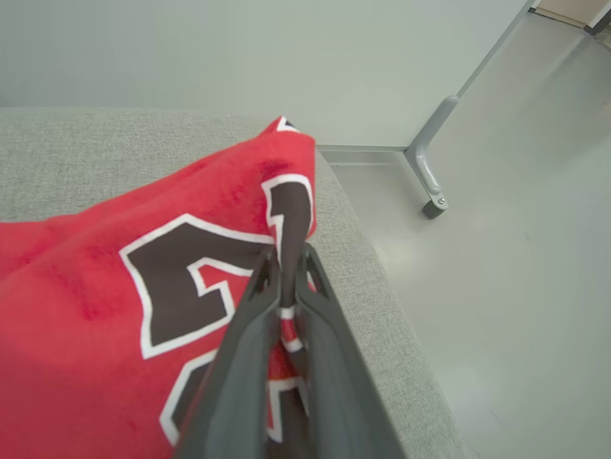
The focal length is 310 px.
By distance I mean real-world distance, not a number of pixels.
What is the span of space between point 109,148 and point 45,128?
1.93 inches

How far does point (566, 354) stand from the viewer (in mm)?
716

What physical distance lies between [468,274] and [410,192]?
0.847 feet

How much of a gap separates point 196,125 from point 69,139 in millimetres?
98

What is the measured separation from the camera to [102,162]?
208 mm

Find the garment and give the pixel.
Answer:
(61, 306)

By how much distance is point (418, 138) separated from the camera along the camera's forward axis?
81.3 centimetres

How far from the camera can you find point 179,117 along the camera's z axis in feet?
0.87

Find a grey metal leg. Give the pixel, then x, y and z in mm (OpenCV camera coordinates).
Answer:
[429,178], at (323, -132, 849)

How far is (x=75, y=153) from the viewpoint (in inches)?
8.05

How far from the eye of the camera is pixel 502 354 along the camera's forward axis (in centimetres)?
69.1

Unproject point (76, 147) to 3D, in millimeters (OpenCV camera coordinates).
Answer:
(-164, -59, 208)

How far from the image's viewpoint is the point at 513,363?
0.69 m

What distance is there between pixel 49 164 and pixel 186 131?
103 millimetres

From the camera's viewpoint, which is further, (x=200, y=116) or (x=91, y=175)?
(x=200, y=116)

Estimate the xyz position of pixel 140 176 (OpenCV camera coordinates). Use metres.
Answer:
(-0.118, -0.038, 0.213)

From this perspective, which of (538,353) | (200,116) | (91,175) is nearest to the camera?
(91,175)

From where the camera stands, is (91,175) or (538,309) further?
(538,309)

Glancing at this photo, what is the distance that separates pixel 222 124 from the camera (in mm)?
279
